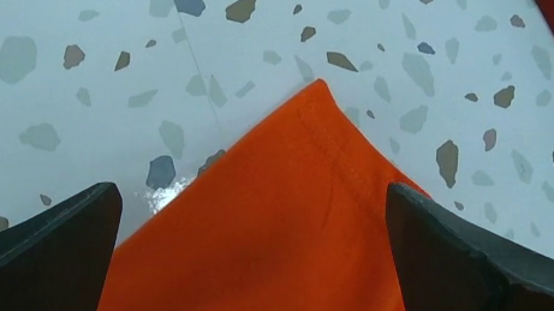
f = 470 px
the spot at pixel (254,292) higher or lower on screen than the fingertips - Lower.
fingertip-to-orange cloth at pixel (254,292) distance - 75 millimeters.
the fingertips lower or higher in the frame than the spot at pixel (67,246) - Higher.
